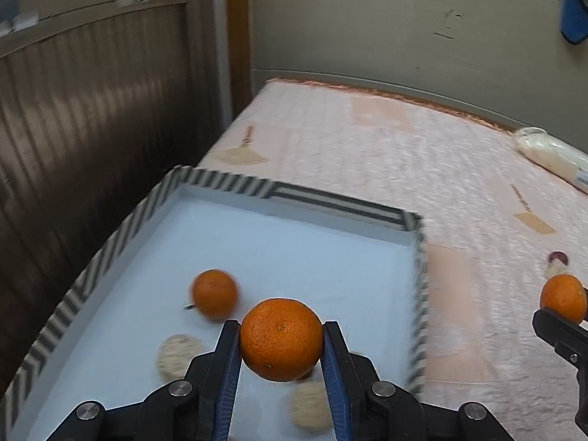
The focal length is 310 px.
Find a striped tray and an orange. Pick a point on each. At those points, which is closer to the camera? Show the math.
Striped tray: at (237, 193), depth ≈ 27.3 cm
Orange: at (282, 332), depth ≈ 10.5 cm
Depths: 10.5 < 27.3
Closer to the camera: orange
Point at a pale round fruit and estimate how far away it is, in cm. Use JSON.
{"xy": [175, 352], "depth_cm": 16.9}
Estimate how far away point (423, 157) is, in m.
0.376
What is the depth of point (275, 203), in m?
0.269
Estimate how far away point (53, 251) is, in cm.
29.4
